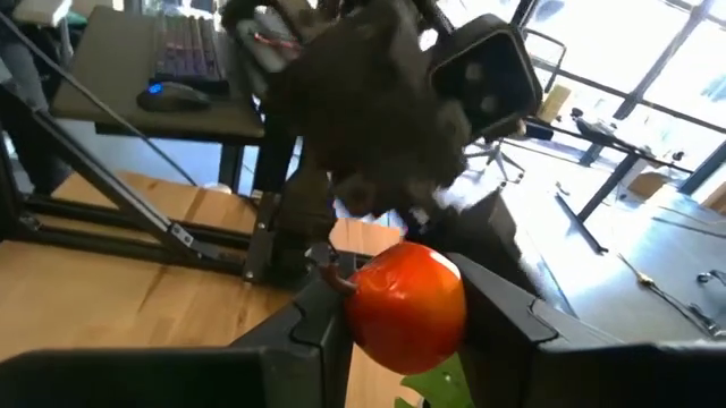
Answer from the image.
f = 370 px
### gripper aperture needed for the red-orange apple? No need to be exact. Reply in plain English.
Approximately 3 cm.

